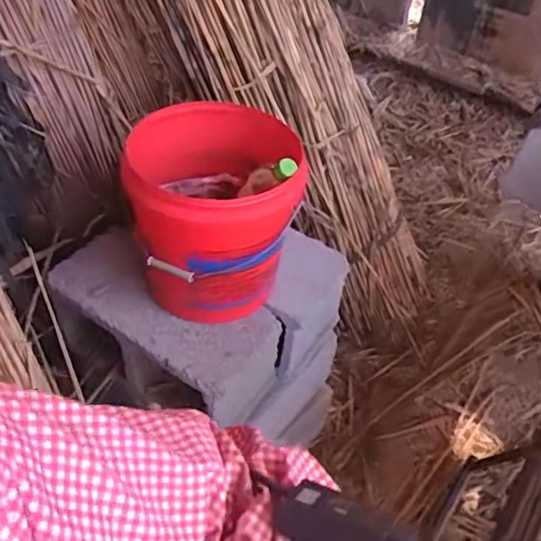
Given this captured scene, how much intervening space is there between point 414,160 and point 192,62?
1.300m

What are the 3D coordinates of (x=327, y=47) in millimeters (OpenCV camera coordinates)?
(122, -478, 1238)

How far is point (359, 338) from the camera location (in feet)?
5.453

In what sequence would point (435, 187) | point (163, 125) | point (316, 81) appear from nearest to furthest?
point (163, 125) → point (316, 81) → point (435, 187)

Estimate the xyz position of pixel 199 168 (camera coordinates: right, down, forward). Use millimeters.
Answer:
(-121, -174, 981)

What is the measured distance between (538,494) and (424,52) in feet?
6.792

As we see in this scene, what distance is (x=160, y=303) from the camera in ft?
3.204

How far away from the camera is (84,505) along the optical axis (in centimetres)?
27.9

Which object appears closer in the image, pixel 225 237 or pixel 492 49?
pixel 225 237

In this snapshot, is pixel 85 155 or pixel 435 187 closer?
pixel 85 155

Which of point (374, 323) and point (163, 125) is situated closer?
point (163, 125)

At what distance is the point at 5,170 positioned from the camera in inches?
41.87

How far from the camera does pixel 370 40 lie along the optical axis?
2744 mm

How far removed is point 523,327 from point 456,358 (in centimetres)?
23.1

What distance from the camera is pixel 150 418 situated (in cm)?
35.0

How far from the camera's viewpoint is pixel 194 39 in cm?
119.7

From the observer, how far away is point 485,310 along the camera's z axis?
172.4 centimetres

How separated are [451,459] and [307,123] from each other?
2.936 ft

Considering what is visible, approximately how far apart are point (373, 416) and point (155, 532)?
131.7 centimetres

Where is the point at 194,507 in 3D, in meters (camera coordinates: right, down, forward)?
(-0.042, 0.130, 0.320)

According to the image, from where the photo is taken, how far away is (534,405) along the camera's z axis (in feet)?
5.173

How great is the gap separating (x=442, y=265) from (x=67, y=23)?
51.26 inches

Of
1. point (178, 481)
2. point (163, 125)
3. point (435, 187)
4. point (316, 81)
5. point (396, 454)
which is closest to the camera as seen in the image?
point (178, 481)
